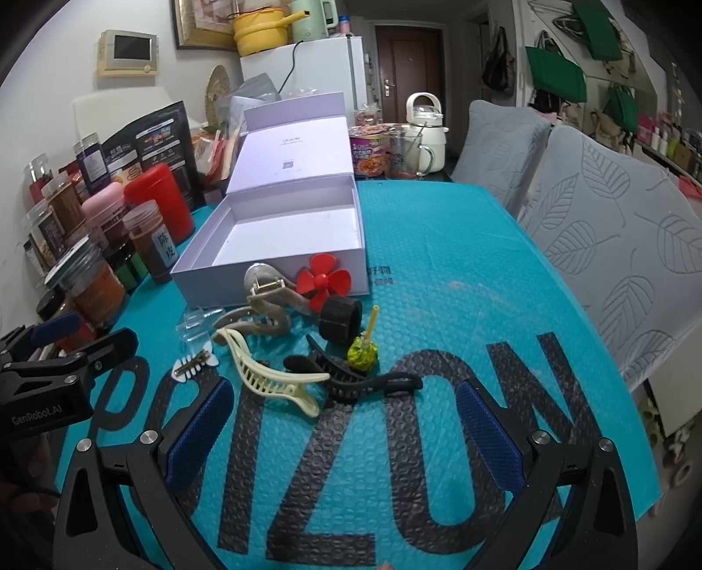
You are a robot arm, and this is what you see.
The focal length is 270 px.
distance camera to the white barrette near (192,366)	23.3 cm
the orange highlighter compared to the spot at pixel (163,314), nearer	no orange highlighter visible
red propeller position in the image	(324,280)
the black clip near (360,381) depth from viewpoint	20.2 cm
green lollipop (x, y)	(361,350)
